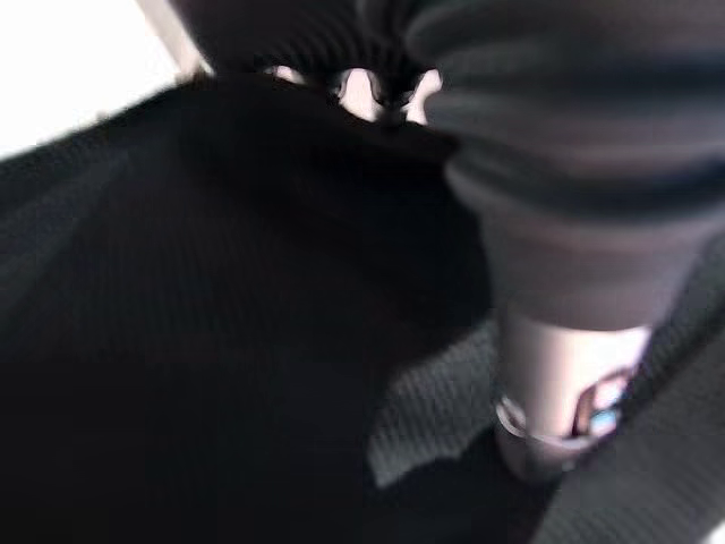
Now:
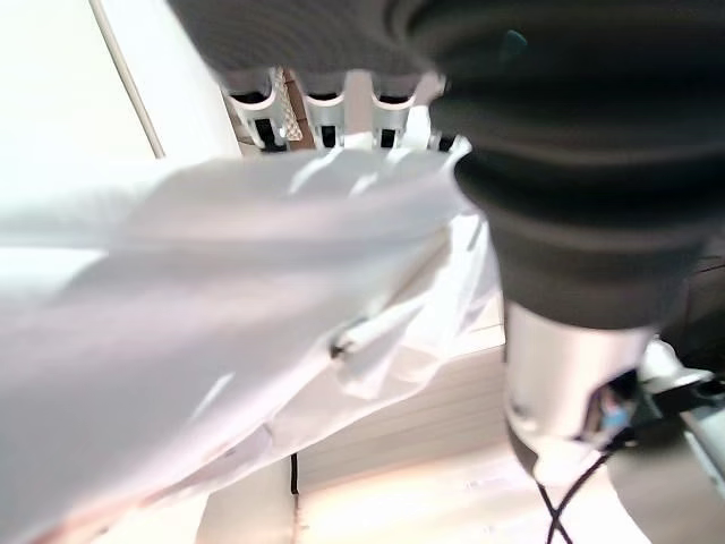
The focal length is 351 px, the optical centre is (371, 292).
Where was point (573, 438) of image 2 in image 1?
moved
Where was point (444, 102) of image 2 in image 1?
on the gripper
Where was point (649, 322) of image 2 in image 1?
on the gripper
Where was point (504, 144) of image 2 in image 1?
on the gripper
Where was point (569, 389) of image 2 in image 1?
on the gripper
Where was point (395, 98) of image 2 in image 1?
on the gripper
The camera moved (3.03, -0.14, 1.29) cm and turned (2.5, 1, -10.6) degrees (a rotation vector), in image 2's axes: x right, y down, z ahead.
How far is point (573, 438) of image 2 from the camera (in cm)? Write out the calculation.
In image 1: it moved, so can't triangulate
Estimated depth: about 11.5 cm
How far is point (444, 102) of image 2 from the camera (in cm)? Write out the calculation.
In image 1: it moves with the camera, so can't triangulate
Estimated depth: about 6.6 cm
